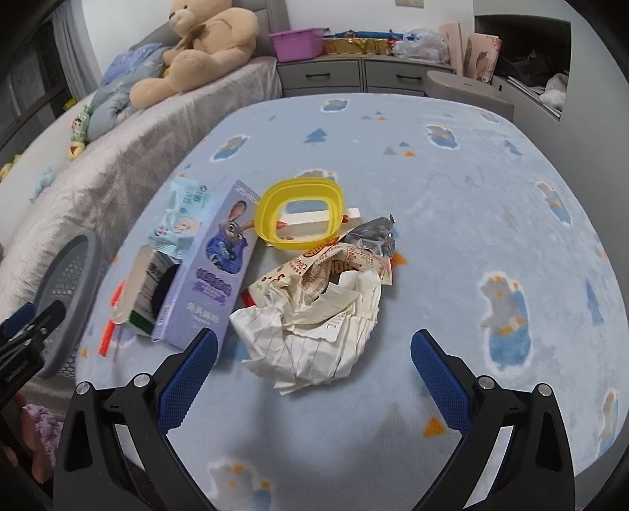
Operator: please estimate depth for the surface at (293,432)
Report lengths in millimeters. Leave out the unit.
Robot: 126
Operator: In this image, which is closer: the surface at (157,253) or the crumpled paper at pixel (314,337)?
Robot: crumpled paper at pixel (314,337)
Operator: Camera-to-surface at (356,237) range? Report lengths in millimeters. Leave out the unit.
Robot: 162
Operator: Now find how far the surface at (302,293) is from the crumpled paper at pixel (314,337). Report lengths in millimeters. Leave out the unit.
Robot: 29
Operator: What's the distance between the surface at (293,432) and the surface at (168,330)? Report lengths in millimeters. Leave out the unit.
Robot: 101
